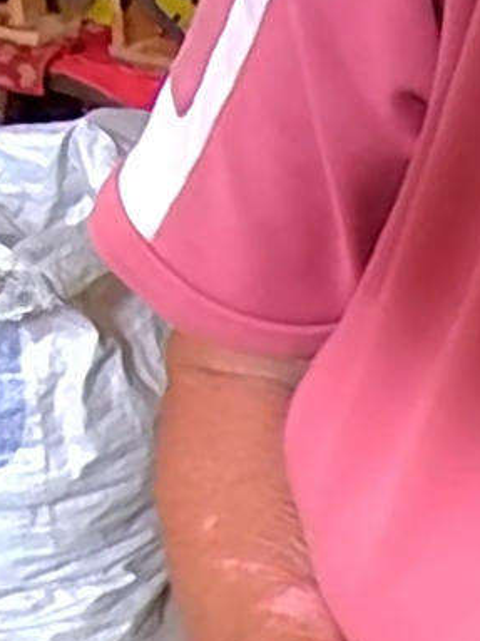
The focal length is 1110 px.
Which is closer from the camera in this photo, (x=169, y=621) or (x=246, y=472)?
(x=246, y=472)

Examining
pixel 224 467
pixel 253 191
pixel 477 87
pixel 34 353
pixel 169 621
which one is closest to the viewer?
pixel 477 87

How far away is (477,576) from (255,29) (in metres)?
0.149

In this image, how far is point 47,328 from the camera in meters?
0.903

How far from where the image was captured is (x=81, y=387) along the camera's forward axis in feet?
3.038

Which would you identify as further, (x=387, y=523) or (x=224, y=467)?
(x=224, y=467)

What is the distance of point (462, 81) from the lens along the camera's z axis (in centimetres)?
24.2

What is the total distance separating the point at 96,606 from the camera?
1.030 m

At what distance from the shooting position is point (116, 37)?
1.278 meters

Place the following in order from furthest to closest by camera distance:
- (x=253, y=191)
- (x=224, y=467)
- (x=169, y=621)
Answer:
(x=169, y=621)
(x=224, y=467)
(x=253, y=191)

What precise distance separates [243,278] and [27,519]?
26.99 inches

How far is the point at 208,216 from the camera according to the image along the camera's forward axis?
0.317m

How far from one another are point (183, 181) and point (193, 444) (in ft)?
0.281

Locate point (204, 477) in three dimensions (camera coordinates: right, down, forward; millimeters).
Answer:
(-11, 49, 342)

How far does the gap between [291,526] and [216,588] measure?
2.8 cm

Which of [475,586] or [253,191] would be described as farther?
[253,191]

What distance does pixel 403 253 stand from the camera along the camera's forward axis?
0.856ft

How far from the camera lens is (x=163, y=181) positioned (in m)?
0.324

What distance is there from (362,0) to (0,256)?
0.586 meters

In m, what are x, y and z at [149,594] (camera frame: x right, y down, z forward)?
(-0.088, 0.268, 1.064)

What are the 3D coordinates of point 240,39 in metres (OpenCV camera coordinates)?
(0.000, -0.073, 0.295)

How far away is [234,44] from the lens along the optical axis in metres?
0.296

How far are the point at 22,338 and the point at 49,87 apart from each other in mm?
502
